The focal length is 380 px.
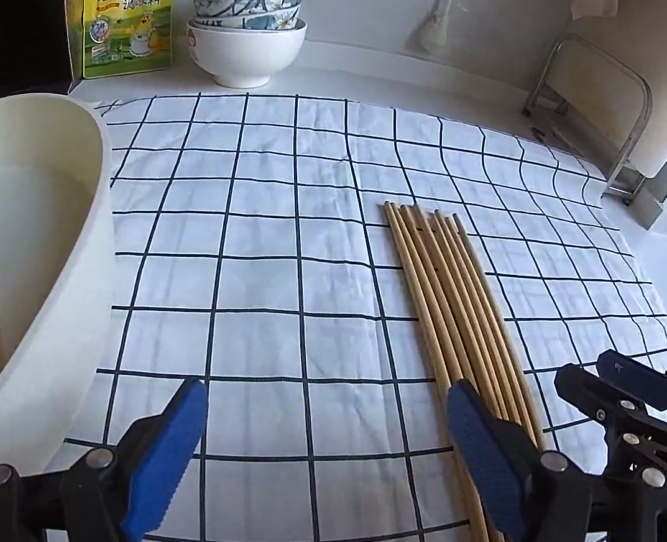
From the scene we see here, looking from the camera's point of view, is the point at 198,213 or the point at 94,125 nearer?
the point at 94,125

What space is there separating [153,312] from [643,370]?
268mm

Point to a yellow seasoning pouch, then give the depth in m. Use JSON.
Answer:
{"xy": [128, 13], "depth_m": 0.350}

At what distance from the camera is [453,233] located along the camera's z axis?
27.1 cm

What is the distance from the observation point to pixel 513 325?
0.748 feet

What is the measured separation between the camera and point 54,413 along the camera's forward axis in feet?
0.35

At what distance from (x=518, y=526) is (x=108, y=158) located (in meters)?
0.19

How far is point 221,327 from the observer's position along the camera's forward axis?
0.19 m

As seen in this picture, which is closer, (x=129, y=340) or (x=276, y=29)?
(x=129, y=340)

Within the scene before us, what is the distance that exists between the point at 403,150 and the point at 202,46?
0.23 metres

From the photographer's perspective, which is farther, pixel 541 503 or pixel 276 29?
pixel 276 29

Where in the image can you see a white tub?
(36, 302)

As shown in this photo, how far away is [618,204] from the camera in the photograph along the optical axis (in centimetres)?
40.4

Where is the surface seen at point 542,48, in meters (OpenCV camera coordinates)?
(0.325, -0.348, 0.452)

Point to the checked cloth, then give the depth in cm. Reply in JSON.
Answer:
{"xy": [279, 265], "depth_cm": 22.3}

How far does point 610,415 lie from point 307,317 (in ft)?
0.52

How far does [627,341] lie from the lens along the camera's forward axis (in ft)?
0.78

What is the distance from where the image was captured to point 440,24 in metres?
0.42

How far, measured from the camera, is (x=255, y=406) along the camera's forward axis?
16.5 cm

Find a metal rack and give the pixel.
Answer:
(641, 121)

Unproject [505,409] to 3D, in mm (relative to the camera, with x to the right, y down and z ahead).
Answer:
(93, 74, 180)
